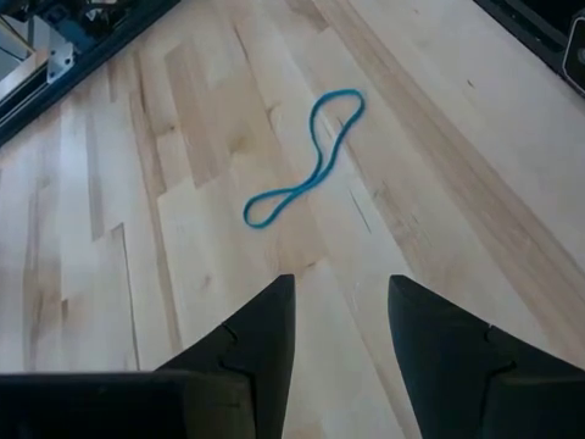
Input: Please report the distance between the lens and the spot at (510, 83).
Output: 25.6 centimeters
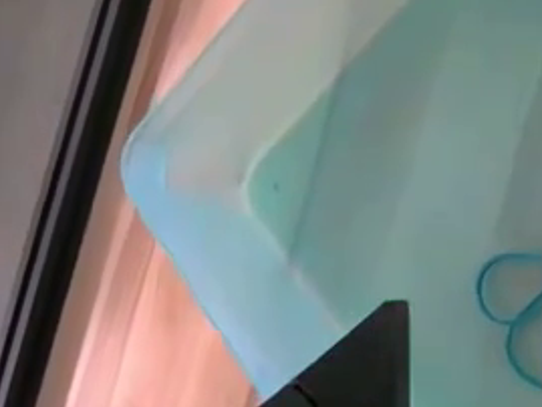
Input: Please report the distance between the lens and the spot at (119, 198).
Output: 38.5 centimeters
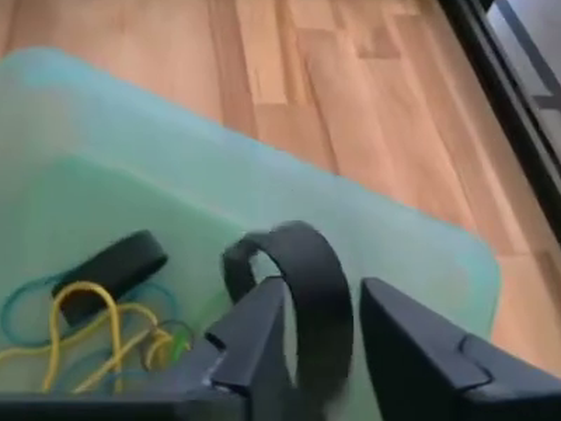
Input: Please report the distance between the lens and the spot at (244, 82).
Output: 33.0 centimeters
